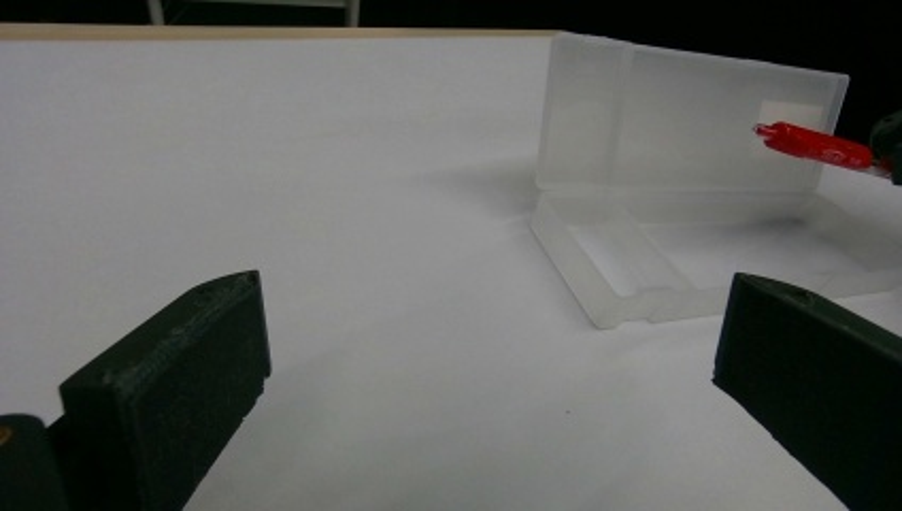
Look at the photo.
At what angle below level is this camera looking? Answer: 40 deg
